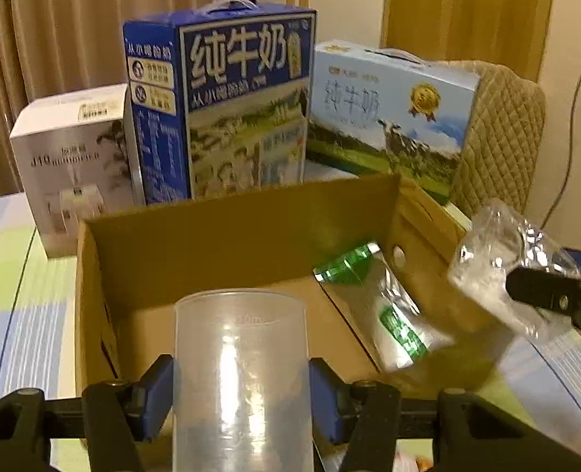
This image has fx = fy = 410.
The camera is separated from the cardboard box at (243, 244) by 404mm.
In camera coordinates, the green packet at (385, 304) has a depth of 389mm.
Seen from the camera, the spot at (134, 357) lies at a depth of 361mm.
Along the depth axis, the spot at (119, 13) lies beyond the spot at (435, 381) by 898mm.
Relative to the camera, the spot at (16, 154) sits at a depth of 368mm.
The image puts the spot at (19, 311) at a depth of 387mm.
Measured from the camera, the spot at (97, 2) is 1098mm away.
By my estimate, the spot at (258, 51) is 418mm from the camera.
